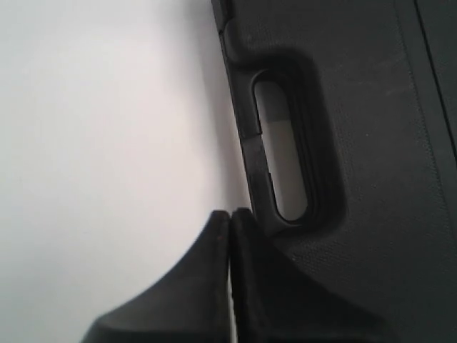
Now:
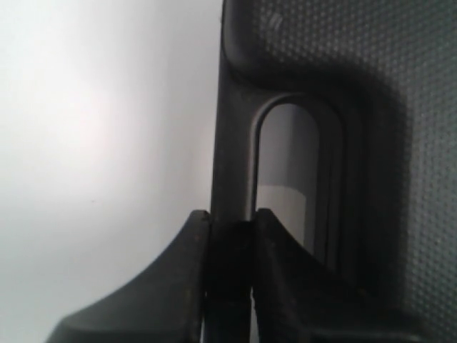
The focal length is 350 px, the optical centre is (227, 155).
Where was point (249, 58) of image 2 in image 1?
moved
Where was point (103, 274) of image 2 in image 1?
out of view
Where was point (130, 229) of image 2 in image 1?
out of view
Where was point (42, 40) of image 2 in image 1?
out of view
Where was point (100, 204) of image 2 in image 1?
out of view
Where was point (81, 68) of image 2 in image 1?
out of view
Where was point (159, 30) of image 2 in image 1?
out of view
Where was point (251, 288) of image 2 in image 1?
on the gripper
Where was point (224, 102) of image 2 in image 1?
moved
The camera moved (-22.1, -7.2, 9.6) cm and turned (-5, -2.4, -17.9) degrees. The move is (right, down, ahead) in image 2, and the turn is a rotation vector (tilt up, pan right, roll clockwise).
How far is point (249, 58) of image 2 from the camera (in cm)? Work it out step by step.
In image 1: it moved, so can't triangulate
Estimated depth ~ 9.3 cm
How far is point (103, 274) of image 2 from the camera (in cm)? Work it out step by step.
In image 1: out of view, so can't triangulate
Estimated depth ~ 15.8 cm
